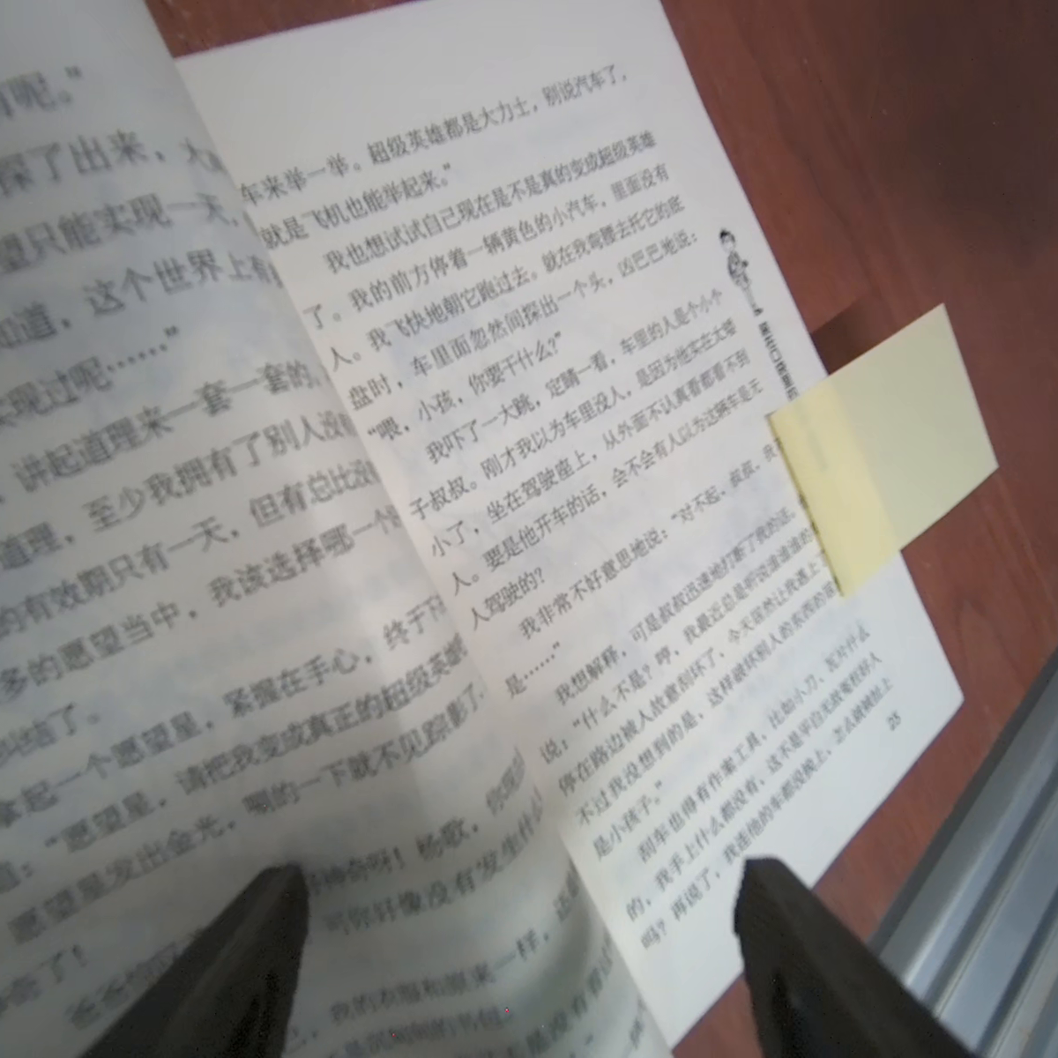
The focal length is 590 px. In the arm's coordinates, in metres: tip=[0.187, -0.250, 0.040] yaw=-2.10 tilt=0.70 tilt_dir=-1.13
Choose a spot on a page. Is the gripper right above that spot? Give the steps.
Page: pixel (502, 214)
Where the gripper would land: (468, 811)
Gap right in the image ≈ 0.007 m
Gap up in the image ≈ 0.122 m
Image right, in the arm's axes = (cos(yaw), sin(yaw)) = (cos(-2.10), sin(-2.10)) = (-0.505, -0.863)
Image up, in the arm's axes = (-sin(yaw), cos(yaw)) = (0.863, -0.505)
Move = gap right × image right + gap up × image up = 0.007 × (-0.505, -0.863) + 0.122 × (0.863, -0.505) = (0.102, -0.068) m
Goal = tip + move = (0.187, -0.250) + (0.102, -0.068) = (0.289, -0.318) m
Distance to move = √(0.102² + (-0.068)²) = 0.123 m
Lined up (within 0.02 m)? 0.123 ≥ 0.02, so no
